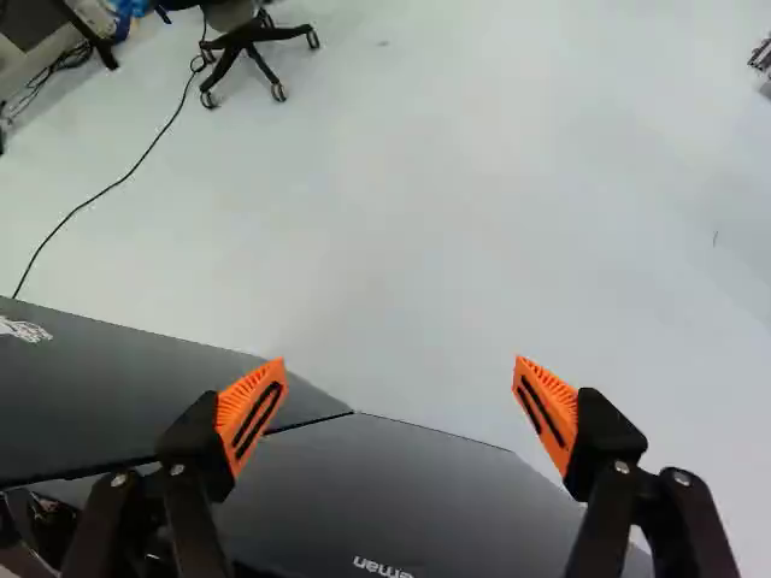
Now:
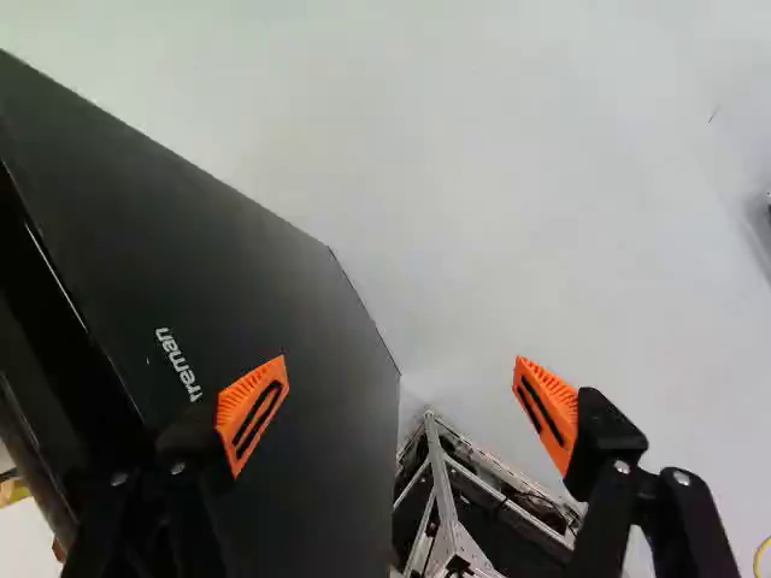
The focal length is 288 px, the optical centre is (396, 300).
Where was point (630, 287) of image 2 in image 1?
[699, 425]
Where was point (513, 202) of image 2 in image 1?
[543, 349]
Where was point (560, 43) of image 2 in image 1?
[550, 207]
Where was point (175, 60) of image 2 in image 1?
[233, 262]
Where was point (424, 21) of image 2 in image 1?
[431, 209]
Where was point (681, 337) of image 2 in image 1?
out of view
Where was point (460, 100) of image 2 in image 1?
[472, 264]
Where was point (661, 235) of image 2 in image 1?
[711, 363]
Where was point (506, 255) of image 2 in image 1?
hidden
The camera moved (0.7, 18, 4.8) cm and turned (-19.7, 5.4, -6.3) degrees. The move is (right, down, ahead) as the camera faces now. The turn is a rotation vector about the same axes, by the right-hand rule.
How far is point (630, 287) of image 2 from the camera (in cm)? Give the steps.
Same point in image 1: (699, 425)
Lens distortion: too large to triangulate
Estimated depth ≈ 88.5 cm
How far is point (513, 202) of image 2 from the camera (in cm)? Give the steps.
Same point in image 1: (543, 349)
Lens distortion: small
With the camera's turn undone = (543, 349) rotated by (19.7, -5.4, 6.3) degrees = (509, 263)
Disparity in y = 263 − 202 = 61 px
Pixels from centre = 263 − 300 = -37 px
Depth = (focal length × move down − pixels from centre × move ahead) / disparity = (288 × 18 − (-37) × 4.8) / 61 = (5184 − (-177.6)) / 61 = 5361.6 / 61 = 87.9 cm
